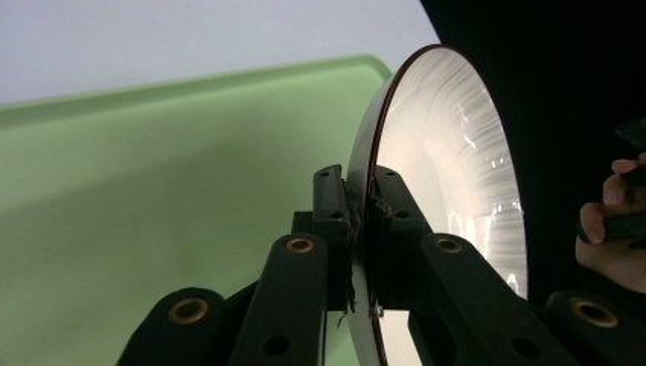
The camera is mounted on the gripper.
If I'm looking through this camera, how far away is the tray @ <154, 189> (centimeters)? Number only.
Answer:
19.8
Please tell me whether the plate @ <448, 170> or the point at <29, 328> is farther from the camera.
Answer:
plate @ <448, 170>
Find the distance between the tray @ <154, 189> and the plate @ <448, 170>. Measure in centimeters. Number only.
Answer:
18.0
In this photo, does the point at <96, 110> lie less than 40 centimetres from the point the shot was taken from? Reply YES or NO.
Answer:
YES.
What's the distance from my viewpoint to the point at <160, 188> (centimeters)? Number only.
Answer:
20.0
